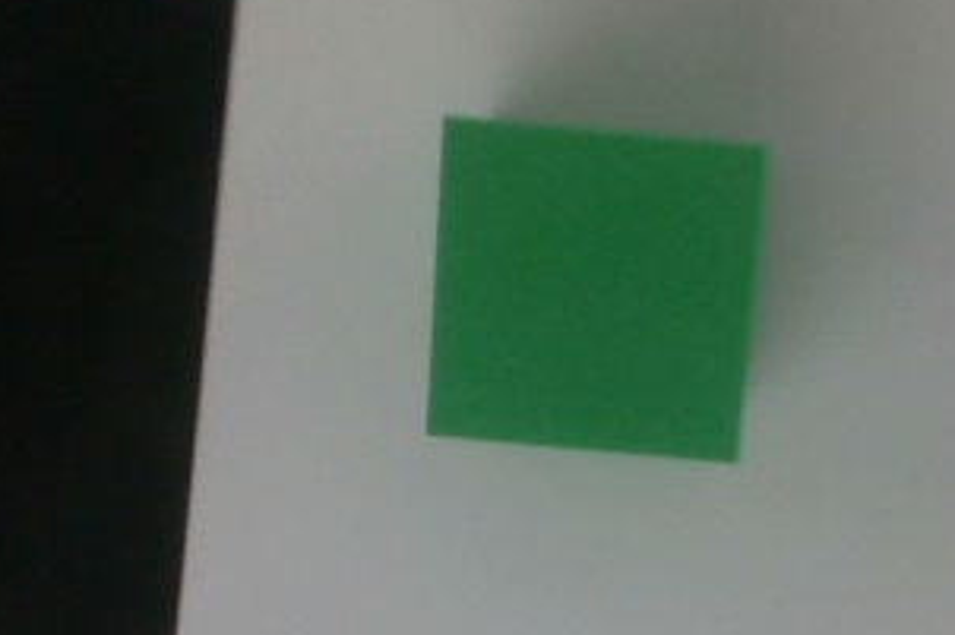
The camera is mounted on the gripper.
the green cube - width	1.8 inches
